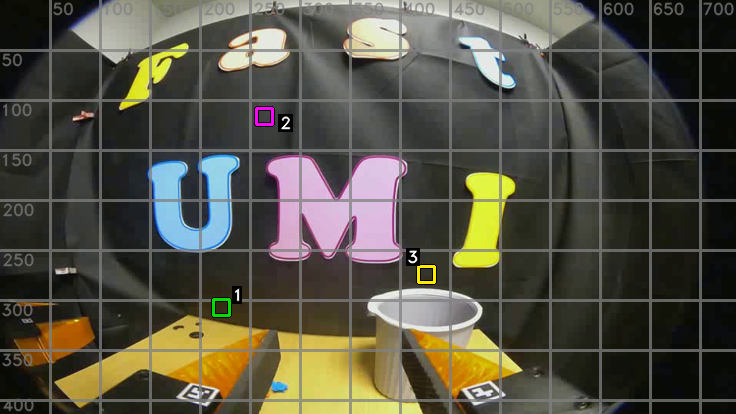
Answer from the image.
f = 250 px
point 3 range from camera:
61.9 cm
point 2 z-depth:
54.9 cm
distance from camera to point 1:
56.6 cm
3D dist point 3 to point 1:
59.2 cm
